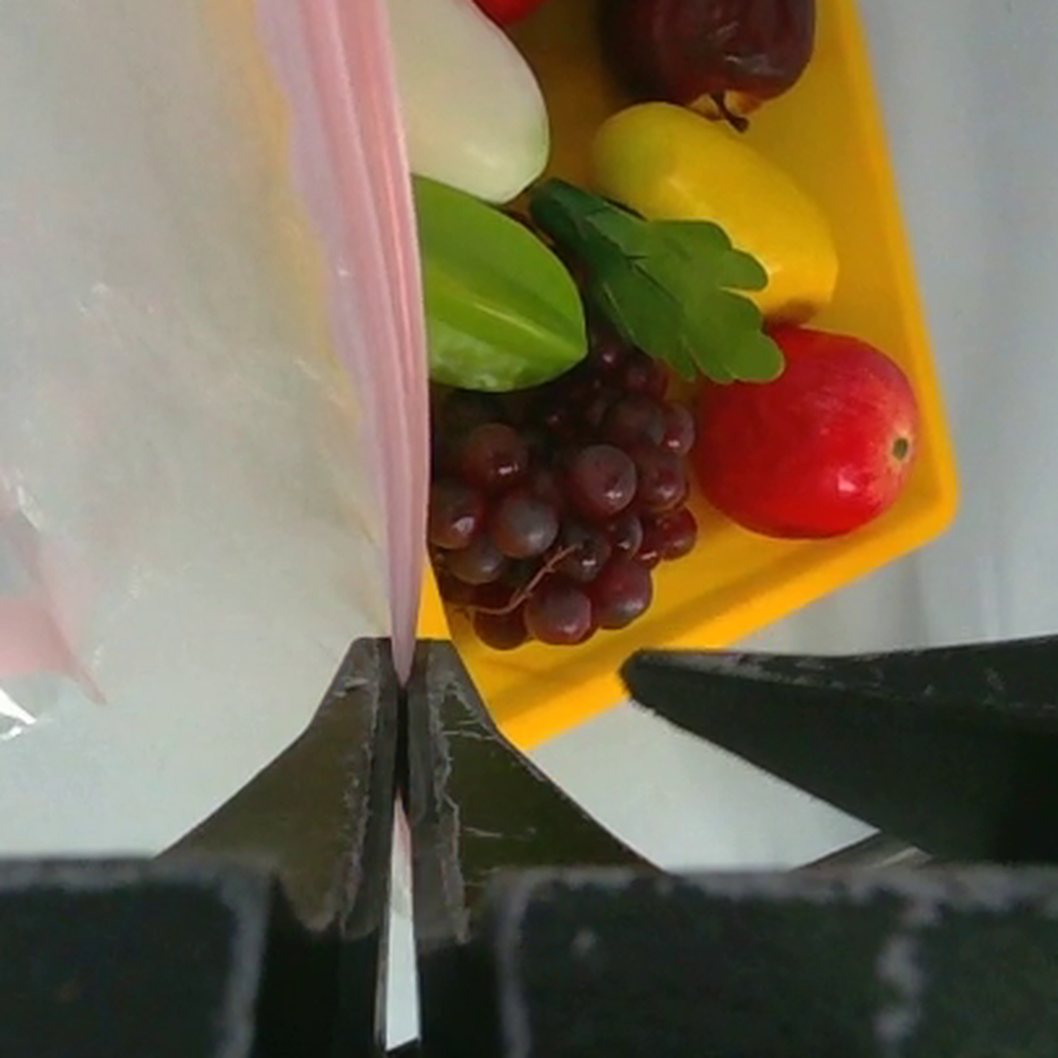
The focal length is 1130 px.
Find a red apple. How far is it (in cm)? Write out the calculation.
Location: (808, 434)
Endpoints: (796, 536), (816, 331)
Span in the image = sqrt((816 - 796)^2 + (536 - 331)^2) = 206 px
True span ≈ 7.4 cm
Depth = focal length * true span / span in the image = 1130 * 7.4 / 206 = 40.6 cm
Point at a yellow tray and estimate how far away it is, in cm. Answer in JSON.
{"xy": [748, 578], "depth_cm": 40.3}
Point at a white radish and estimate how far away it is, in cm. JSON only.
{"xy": [471, 100], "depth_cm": 33.3}
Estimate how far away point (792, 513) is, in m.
0.404
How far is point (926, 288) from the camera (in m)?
0.527
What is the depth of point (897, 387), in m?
0.395
